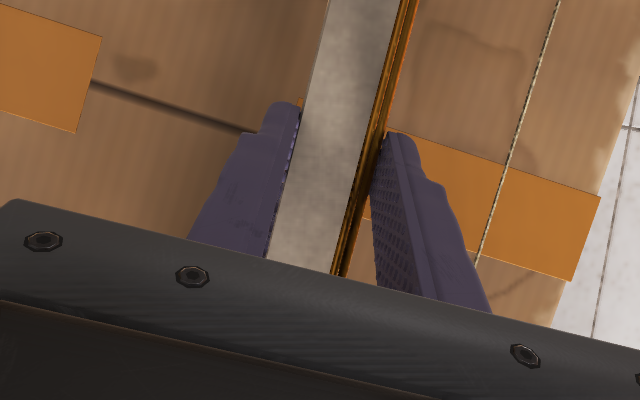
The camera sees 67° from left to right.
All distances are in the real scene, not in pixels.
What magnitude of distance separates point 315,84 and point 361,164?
0.033 meters

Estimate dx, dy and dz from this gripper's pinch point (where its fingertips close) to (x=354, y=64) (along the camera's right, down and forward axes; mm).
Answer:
(6, -28, -11)

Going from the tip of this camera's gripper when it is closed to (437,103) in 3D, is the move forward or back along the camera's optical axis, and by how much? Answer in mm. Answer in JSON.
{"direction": "forward", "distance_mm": 62}

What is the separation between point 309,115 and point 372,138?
0.080 feet

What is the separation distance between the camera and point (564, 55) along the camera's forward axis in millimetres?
249

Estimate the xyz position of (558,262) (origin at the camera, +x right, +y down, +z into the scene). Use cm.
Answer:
(12.7, 3.3, 25.9)

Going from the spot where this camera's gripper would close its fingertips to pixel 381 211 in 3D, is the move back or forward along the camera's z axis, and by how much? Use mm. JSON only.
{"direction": "back", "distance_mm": 29}

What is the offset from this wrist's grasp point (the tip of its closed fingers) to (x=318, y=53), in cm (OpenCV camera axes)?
(-0.7, -3.2, -1.2)

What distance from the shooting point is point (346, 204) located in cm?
17.8

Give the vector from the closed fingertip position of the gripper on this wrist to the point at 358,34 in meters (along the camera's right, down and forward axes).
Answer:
(0.008, -0.039, -0.012)

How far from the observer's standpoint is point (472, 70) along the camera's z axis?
0.808 feet

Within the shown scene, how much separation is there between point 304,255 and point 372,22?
0.087m

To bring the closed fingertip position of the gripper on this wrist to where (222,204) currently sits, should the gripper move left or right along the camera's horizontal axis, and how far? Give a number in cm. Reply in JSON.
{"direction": "left", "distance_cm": 2.7}

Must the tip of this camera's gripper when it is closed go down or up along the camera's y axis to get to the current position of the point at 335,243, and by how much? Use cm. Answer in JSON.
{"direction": "down", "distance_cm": 3.6}

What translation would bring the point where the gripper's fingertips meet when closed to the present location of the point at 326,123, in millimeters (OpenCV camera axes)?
(-4, -7, -10)

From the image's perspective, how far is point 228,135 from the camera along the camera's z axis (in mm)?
240

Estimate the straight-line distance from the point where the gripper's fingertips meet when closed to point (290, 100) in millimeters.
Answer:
66

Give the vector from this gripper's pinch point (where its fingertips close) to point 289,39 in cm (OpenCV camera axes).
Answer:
(-2.1, -5.8, 5.3)

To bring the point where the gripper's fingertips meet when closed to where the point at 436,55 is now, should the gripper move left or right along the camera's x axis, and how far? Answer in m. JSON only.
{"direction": "right", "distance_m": 0.052}

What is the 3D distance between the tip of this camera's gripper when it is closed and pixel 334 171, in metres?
0.012
